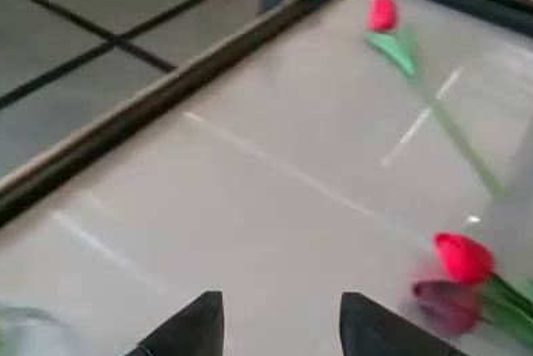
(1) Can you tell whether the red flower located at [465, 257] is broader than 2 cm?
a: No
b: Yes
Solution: b
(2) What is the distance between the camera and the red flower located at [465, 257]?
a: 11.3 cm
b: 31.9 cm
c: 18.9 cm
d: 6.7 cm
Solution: b
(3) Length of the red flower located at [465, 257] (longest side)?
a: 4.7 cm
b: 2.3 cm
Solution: a
